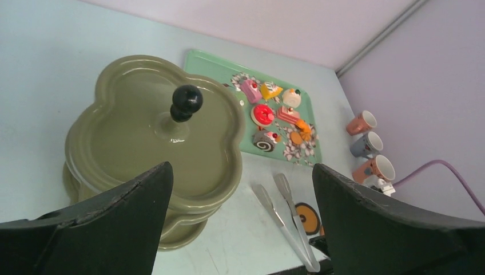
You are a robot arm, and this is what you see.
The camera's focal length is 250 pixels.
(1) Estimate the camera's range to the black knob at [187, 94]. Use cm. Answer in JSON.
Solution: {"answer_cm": 23.2}
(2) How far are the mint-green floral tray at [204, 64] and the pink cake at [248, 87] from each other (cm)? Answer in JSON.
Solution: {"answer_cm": 14.6}
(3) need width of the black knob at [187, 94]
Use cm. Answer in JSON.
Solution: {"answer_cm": 2.7}
